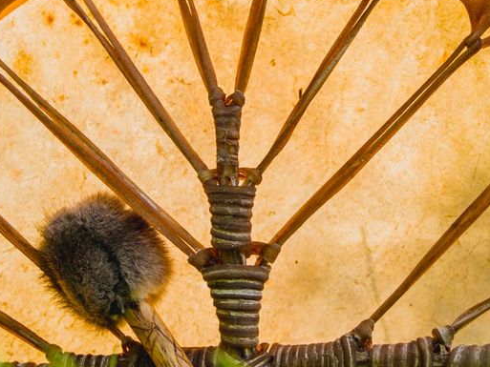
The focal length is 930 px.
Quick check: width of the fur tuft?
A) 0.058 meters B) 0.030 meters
A
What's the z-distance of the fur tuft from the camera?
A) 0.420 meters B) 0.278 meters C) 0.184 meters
A
